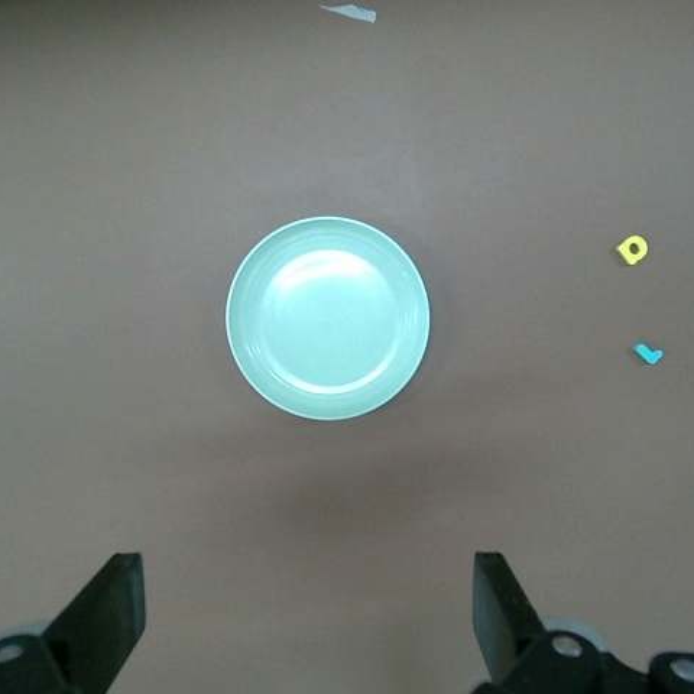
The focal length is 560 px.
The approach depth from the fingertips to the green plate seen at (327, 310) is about 40.1 cm.
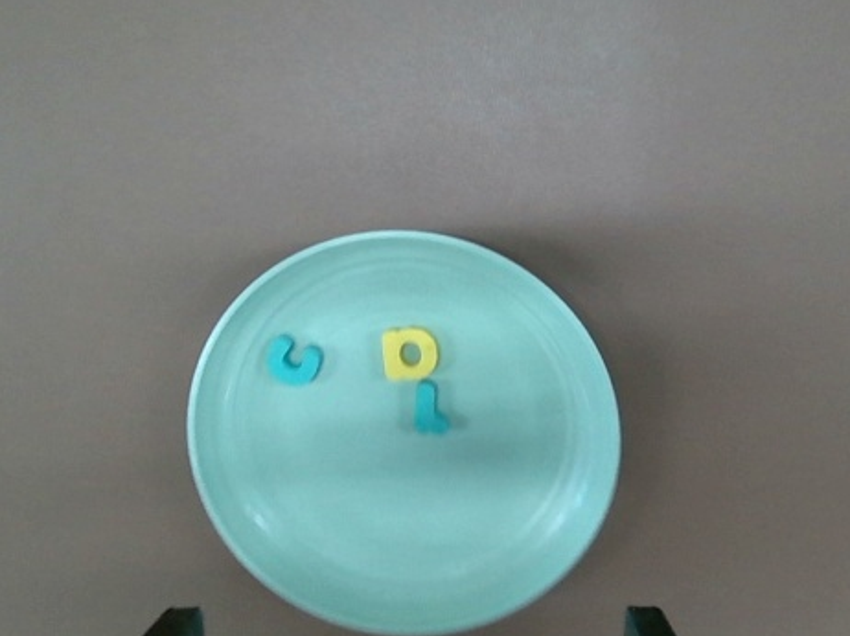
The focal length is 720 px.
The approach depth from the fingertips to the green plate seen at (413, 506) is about 18.2 cm.
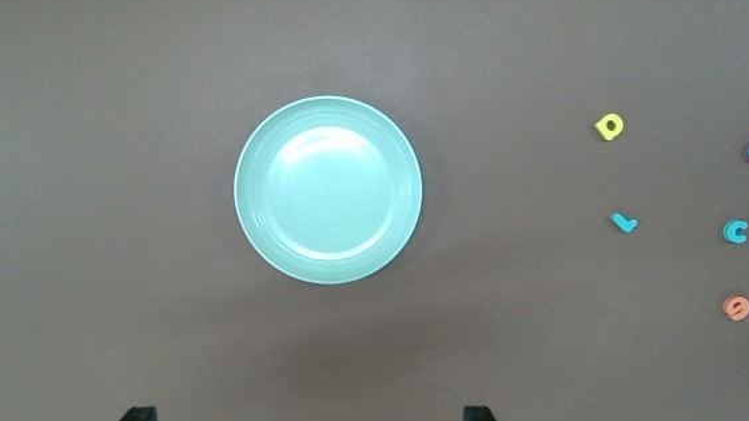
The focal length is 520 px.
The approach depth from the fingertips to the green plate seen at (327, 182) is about 40.1 cm.
